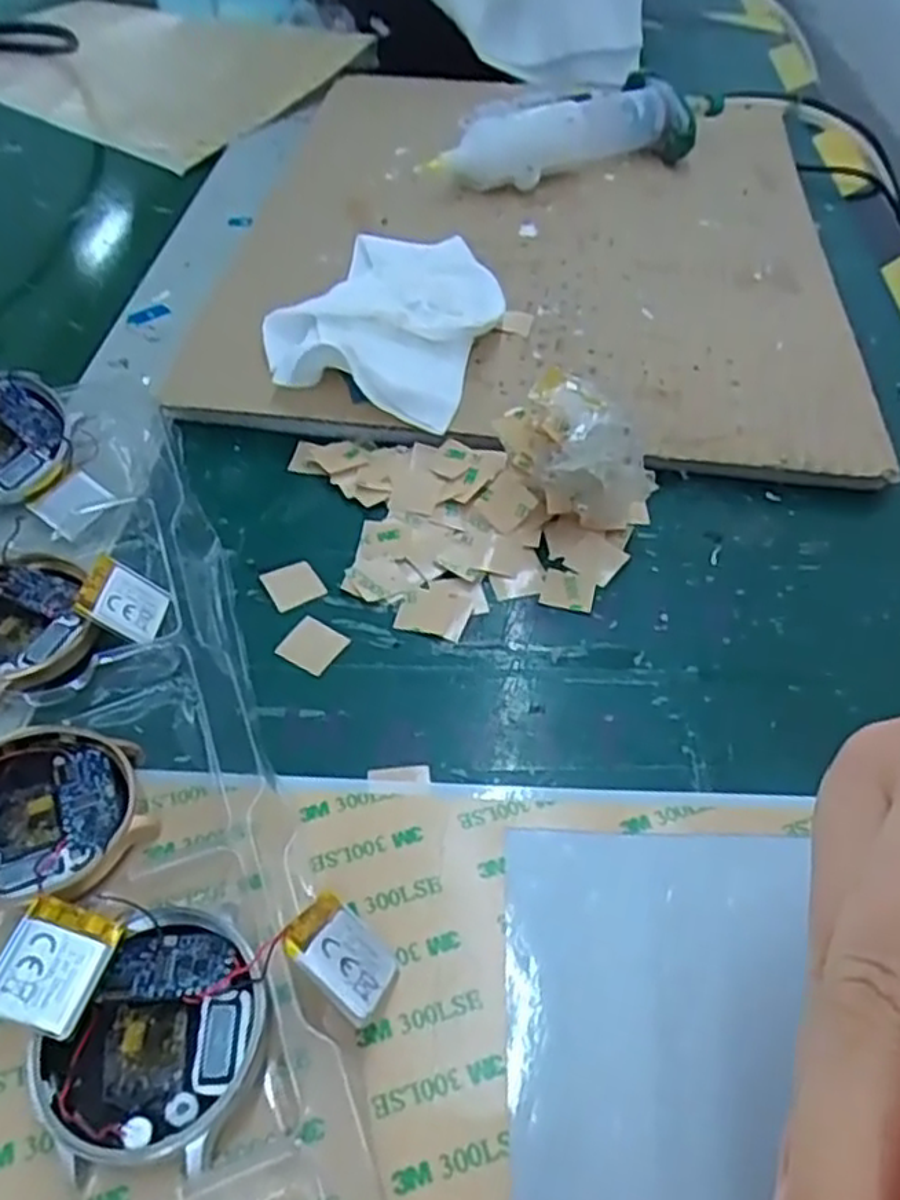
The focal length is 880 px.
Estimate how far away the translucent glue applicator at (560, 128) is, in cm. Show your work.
Endpoints: (424, 167), (693, 116)
Actual size ≈ 13.1 cm
Size in pixels = √((693 - 424)² + (167 - 116)²) = 274 px
Distance = focal length × actual size / size in pixels = 880 × 13.1 / 274 = 42.1 cm
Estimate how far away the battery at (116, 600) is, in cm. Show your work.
Endpoints: (84, 580), (161, 625)
Actual size ≈ 2.4 cm
Size in pixels = √((161 - 84)² + (625 - 580)²) = 89 px
Distance = focal length × actual size / size in pixels = 880 × 2.4 / 89 = 23.7 cm
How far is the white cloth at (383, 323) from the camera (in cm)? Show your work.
Endpoints: (262, 324), (499, 324)
Actual size ≈ 8.8 cm
Size in pixels = 499 - 262 = 237 px
Distance = focal length × actual size / size in pixels = 880 × 8.8 / 237 = 32.7 cm
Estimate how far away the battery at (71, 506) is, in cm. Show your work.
Endpoints: (46, 526), (97, 481)
Actual size ≈ 2.1 cm
Size in pixels = √((97 - 46)² + (526 - 481)²) = 68 px
Distance = focal length × actual size / size in pixels = 880 × 2.1 / 68 = 27.2 cm
